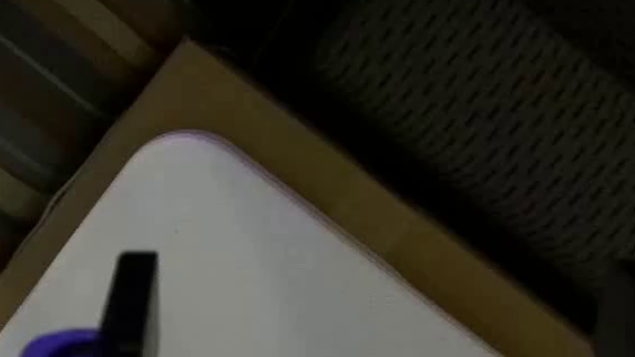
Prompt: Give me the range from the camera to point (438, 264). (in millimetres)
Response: 550 mm

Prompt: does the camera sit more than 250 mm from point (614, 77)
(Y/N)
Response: Y

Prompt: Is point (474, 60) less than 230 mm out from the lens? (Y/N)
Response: N

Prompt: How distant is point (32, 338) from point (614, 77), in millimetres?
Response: 427 mm

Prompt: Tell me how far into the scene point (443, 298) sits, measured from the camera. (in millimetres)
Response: 552 mm

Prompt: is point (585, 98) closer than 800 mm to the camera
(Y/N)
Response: Y

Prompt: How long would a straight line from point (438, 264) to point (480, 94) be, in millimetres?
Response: 117 mm

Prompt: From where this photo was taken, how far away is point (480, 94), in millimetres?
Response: 559 mm

